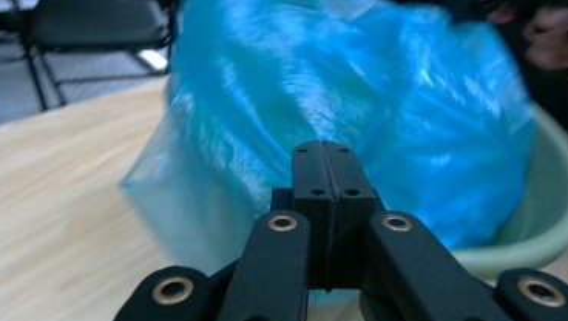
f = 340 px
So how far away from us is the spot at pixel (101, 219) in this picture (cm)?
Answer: Approximately 33 cm.
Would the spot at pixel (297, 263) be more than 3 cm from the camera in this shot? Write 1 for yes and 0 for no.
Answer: 1
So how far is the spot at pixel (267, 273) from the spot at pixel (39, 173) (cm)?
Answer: Straight line: 40 cm.
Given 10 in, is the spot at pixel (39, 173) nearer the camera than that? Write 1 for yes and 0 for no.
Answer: 0
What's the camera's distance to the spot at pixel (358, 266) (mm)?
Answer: Approximately 82 mm.
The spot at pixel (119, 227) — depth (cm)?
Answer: 33 cm from the camera.
